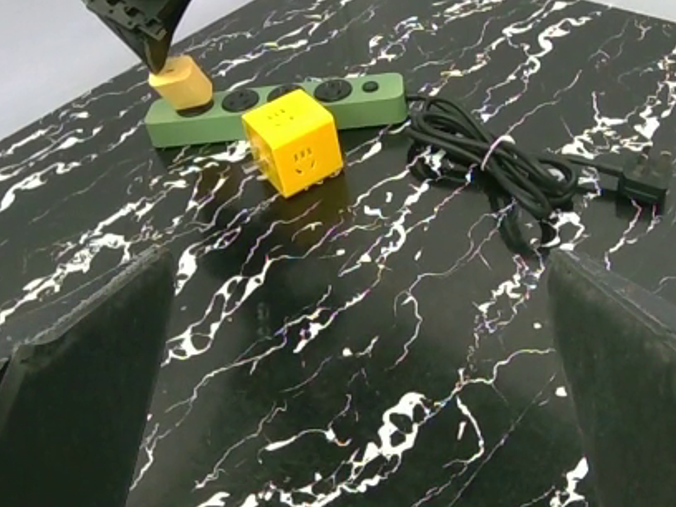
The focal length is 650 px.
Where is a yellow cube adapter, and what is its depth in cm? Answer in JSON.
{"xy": [294, 138], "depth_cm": 52.0}
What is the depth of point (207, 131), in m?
0.61
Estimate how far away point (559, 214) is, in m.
0.50
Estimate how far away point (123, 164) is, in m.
0.62
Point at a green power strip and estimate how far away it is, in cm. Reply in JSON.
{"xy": [363, 101], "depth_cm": 59.4}
